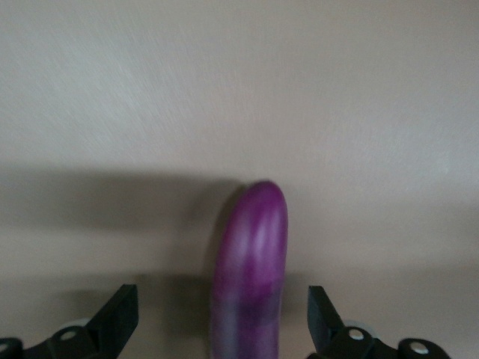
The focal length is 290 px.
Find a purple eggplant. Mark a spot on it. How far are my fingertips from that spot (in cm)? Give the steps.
Where the fingertips would meet: at (223, 292), depth ≈ 16.4 cm
Purple eggplant: at (248, 280), depth ≈ 15.0 cm
Forward = object depth − fingertip depth = 15.0 − 16.4 = -1.4 cm
Right of the fingertips ≈ 1.4 cm
Down from the fingertips ≈ -1.2 cm
Distance = √(forward² + right² + down²) = √((-1.4)² + 1.4² + (-1.2)²) = 2.3 cm
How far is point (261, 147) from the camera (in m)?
0.18
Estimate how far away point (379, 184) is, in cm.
21.1
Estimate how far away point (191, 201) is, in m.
0.17
